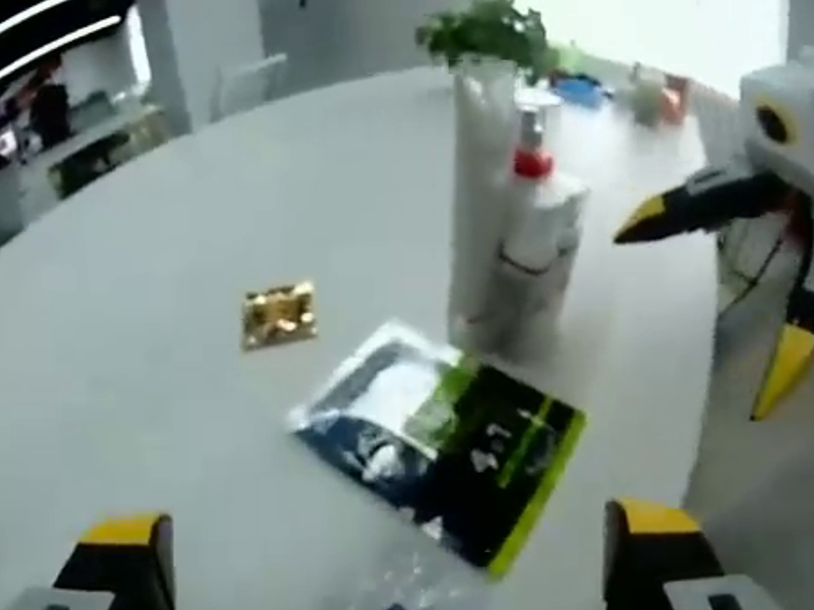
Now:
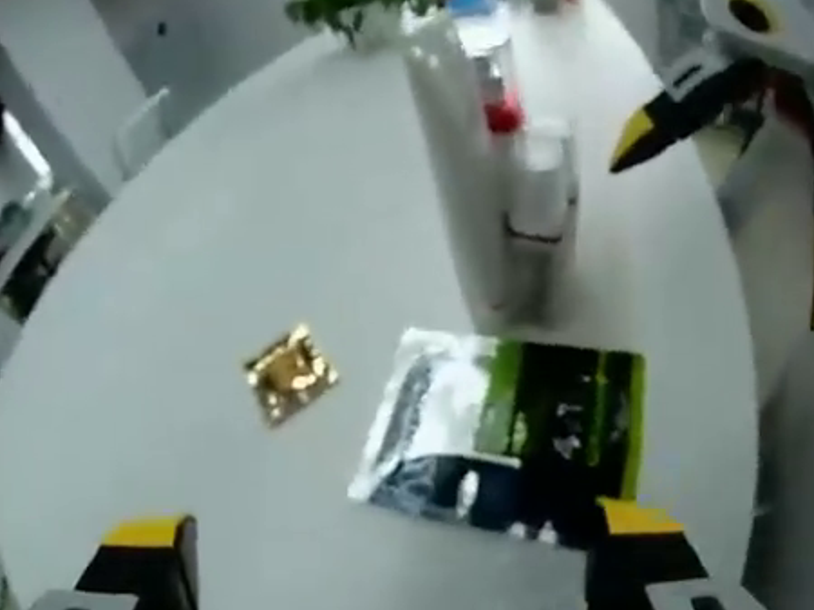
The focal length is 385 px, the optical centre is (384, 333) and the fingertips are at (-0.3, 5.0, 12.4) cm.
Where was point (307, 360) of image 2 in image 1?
[299, 311]
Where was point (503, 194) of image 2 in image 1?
[505, 224]
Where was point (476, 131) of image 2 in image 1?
[500, 166]
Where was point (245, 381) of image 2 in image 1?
[240, 307]
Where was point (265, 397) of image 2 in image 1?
[249, 325]
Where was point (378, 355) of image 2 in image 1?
[358, 328]
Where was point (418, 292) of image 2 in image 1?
[412, 292]
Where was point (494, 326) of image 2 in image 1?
[464, 342]
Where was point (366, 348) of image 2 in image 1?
[350, 319]
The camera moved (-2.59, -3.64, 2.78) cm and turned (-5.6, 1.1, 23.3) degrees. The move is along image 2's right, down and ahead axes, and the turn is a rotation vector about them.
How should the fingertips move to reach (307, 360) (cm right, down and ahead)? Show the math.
Same point in image 1: (299, 311)
Lens distortion: small
With the camera's turn undone = (299, 311) rotated by (5.6, -1.1, -23.3) degrees = (281, 311)
Parallax in y = 311 - 360 = -49 px
Pixels from centre = 311 - 333 = -22 px
Depth = (focal length * move down - pixels from centre * move ahead) / parallax = (385 * (-3.64) - (-22) * 2.78) / (-49) = (-1401.4 - (-61.16)) / (-49) = -1340.24 / (-49) = 27.4 cm
Right of the camera = (x - centre x) * depth / focal length = (307 - 384) * 27.4 / 385 = -5.5 cm
Down from the camera = (y - centre y) * depth / focal length = (360 - 333) * 27.4 / 385 = 1.9 cm
Offset = (right, down, depth) - fingertips = (-5.5, 1.9, 27.4) - (-0.3, 5.0, 12.4) = (-5.2, -3.1, 15.0) cm
Between the fingers? no
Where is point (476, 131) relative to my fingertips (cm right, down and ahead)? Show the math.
Same point in image 1: (500, 166)
Lens distortion: too large to triangulate
Depth ≈ 13.6 cm
Right of the camera ≈ 3.7 cm
Down from the camera ≈ -8.1 cm
Offset = (right, down, depth) - fingertips = (3.7, -8.1, 13.6) - (-0.3, 5.0, 12.4) = (4.0, -13.1, 1.2) cm
Between the fingers? no
